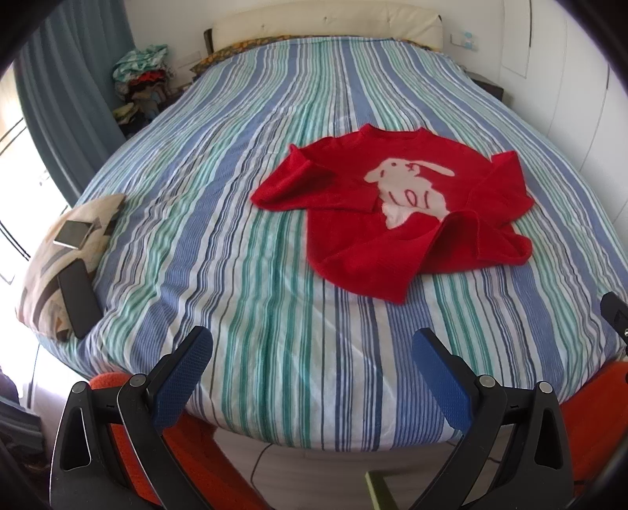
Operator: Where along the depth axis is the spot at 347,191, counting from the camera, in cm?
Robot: 39 centimeters.
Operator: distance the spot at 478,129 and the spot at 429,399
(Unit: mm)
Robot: Close to 724 millimeters.
